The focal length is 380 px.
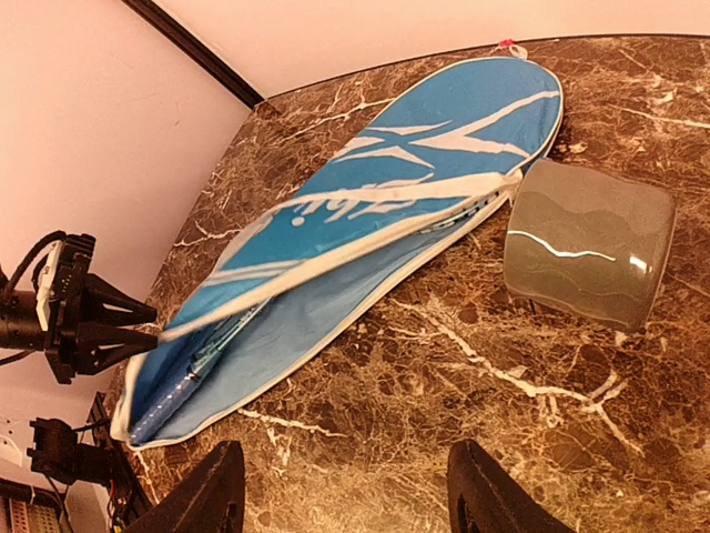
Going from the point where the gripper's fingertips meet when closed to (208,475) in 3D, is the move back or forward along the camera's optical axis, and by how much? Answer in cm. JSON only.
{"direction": "back", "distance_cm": 2.1}

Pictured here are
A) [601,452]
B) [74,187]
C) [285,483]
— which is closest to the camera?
[601,452]

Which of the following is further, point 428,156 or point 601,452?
point 428,156

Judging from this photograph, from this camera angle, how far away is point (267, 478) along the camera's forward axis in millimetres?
313

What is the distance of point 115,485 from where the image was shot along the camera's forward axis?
0.441m

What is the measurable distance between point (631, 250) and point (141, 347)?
0.367 metres

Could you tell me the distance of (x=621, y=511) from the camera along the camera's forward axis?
150mm

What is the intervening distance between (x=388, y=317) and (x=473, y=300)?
75 millimetres

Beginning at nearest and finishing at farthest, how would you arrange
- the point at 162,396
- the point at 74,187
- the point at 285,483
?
the point at 285,483
the point at 162,396
the point at 74,187

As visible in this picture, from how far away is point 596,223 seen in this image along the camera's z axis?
0.529 ft

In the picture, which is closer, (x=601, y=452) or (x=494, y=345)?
(x=601, y=452)

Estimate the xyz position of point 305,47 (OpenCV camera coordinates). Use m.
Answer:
(-0.068, -0.382, 0.584)

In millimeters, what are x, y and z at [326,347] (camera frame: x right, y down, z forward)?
(-17, 73, 345)

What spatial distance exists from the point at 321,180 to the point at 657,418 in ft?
1.188

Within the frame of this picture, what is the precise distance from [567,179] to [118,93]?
756mm

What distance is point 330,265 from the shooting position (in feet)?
1.009

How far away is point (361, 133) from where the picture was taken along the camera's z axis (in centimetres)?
40.4

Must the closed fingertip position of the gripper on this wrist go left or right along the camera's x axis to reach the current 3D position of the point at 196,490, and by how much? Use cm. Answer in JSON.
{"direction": "left", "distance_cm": 3.2}

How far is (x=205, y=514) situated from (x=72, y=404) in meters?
0.792

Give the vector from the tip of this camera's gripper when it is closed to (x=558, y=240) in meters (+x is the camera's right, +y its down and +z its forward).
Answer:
(0.109, -0.066, 0.080)

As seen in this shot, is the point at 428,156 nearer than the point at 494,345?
No

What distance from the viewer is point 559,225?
0.173m

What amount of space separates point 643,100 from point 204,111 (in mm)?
774

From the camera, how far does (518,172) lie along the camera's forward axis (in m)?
0.270

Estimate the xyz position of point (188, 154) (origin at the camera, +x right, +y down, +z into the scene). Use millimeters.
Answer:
(-328, -234, 726)

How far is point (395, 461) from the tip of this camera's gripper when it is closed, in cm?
18.9

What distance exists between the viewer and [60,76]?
0.504m
